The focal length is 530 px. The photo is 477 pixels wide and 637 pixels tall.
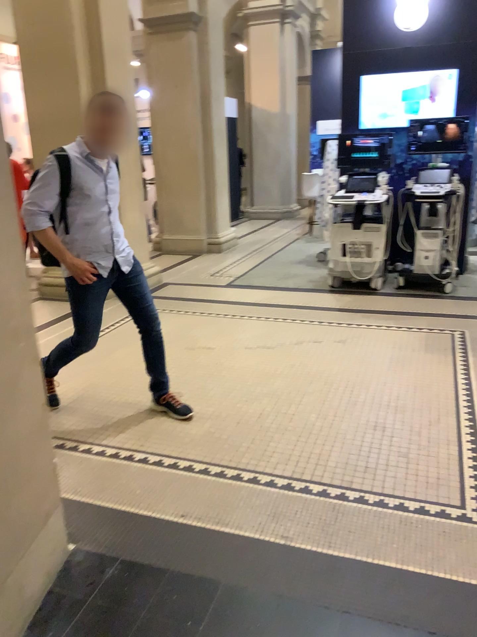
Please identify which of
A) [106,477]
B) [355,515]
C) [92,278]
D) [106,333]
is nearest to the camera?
[355,515]

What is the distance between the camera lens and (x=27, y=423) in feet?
5.47

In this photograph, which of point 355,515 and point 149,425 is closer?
point 355,515

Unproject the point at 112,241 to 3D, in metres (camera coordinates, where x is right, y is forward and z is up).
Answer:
(-0.66, 2.80, 0.37)

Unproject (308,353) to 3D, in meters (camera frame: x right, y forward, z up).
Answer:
(0.52, 3.90, -0.31)

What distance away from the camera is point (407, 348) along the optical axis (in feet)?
12.8

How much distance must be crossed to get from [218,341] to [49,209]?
1.94 m

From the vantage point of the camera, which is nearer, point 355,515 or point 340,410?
point 355,515

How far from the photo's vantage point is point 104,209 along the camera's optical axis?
271 cm

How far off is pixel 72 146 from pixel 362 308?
9.96 feet

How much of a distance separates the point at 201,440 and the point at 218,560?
2.80 ft

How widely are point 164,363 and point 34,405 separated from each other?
206 cm

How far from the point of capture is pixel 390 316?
461 cm

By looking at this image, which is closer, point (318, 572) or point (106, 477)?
point (318, 572)

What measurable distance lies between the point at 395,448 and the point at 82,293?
173 cm

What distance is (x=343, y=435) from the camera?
8.89 ft

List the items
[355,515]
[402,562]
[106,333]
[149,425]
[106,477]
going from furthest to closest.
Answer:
[106,333]
[149,425]
[106,477]
[355,515]
[402,562]

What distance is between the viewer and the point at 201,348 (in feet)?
13.3

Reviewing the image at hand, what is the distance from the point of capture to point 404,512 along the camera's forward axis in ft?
7.00

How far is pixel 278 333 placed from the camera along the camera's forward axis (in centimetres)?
434

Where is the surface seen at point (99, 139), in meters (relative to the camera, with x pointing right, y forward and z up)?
(-0.67, 2.58, 0.83)

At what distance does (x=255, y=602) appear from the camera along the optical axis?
1747mm

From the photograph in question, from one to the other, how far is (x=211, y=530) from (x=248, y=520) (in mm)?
156
